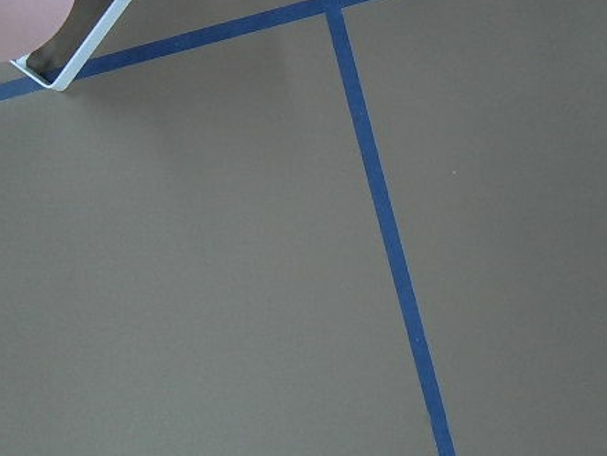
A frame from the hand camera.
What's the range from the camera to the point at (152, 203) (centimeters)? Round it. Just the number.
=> 39
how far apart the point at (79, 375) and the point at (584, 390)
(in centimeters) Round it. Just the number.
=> 30
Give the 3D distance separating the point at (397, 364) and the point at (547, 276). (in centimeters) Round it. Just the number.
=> 10
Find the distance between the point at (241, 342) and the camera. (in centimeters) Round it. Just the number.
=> 39
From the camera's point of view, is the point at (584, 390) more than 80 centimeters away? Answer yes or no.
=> No.
